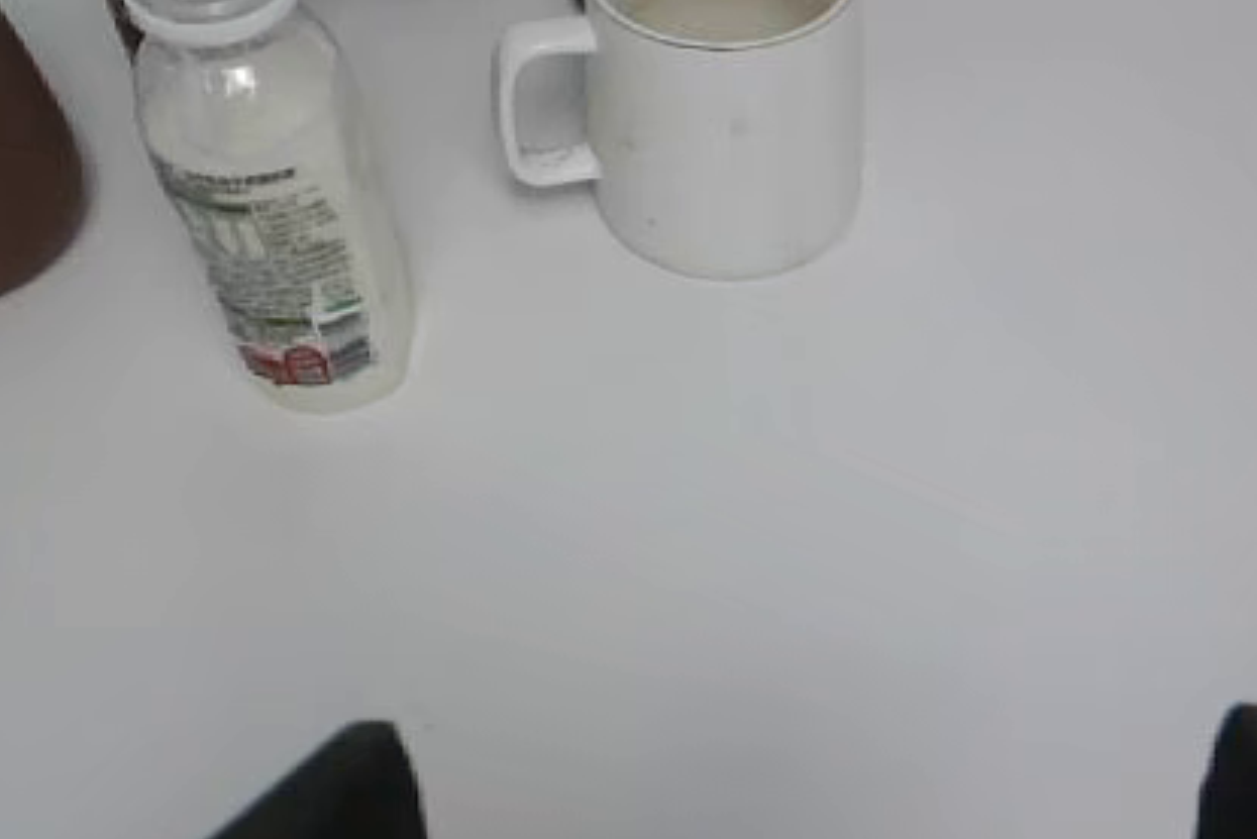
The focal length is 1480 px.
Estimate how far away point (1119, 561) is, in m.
0.417
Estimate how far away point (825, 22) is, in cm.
42.8
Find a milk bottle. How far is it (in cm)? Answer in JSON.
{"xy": [265, 152], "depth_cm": 36.6}
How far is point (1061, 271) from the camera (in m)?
0.485
